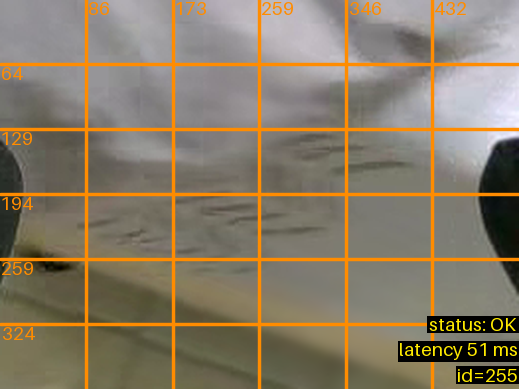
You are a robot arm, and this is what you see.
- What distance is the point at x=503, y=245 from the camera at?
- 10.4cm
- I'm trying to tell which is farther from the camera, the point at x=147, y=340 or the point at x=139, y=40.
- the point at x=147, y=340
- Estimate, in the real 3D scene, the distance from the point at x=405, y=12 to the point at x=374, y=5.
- 1.2cm
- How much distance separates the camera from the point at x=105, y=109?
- 28.5cm
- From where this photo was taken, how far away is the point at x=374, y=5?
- 27.0cm
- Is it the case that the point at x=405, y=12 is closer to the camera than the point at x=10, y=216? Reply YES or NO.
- NO
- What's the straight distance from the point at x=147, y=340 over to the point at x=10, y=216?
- 60.1cm
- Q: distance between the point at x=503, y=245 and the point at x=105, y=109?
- 20.4cm
